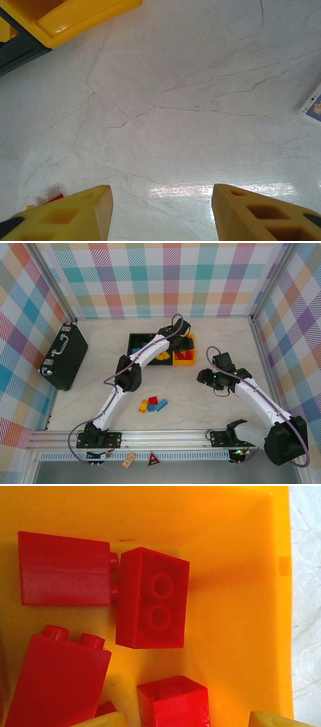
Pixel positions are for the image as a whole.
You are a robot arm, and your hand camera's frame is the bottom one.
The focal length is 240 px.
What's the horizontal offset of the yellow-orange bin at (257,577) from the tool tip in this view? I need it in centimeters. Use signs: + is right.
2.8
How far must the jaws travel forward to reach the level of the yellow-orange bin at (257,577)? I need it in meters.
0.030
